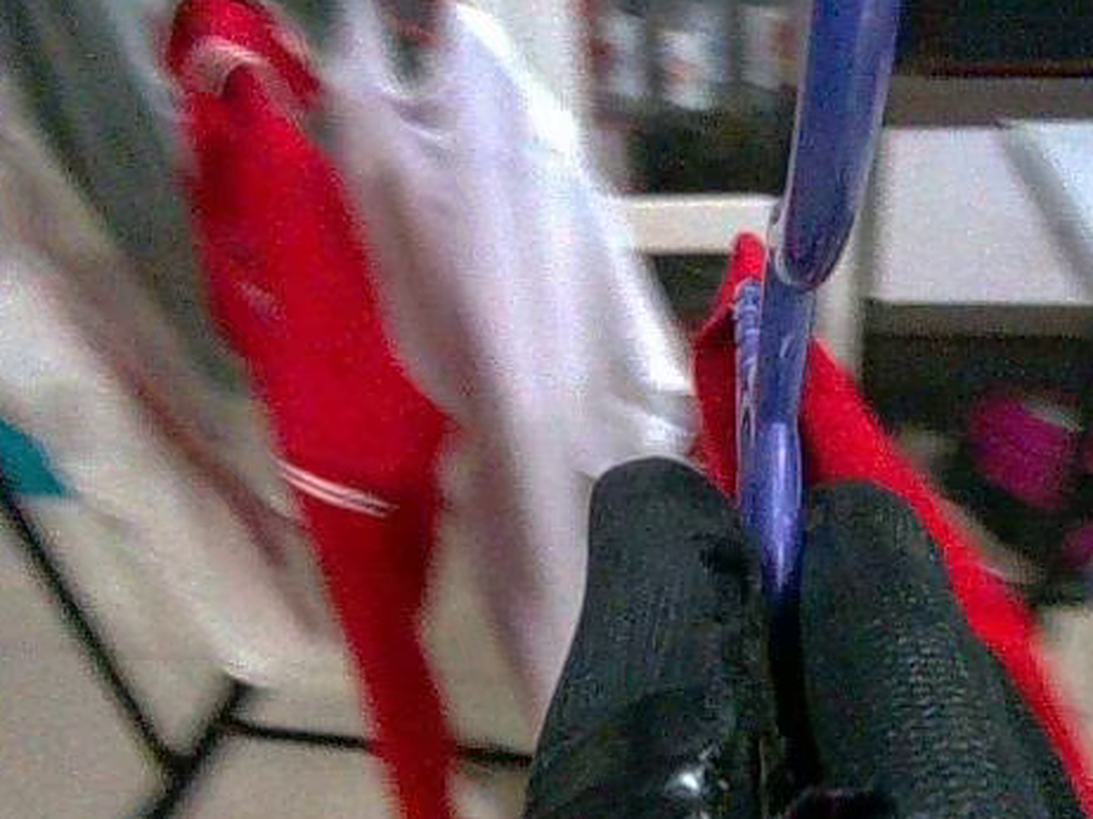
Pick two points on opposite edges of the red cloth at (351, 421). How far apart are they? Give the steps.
Physical size ≈ 8.1 cm
Opposite edges: (277, 449), (421, 396)
Size in pixels = √((421 - 277)² + (449 - 396)²) = 153 px
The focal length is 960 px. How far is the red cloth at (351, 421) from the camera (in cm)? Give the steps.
Depth = focal length × physical size / size in pixels = 960 × 8.1 / 153 = 50.8 cm
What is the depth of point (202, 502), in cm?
63.1
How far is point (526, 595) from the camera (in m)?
0.702
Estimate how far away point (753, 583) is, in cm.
7.4
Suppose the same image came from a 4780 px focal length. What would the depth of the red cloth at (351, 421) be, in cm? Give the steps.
Depth = focal length × physical size / size in pixels = 4780 × 8.1 / 153 = 253.1 cm
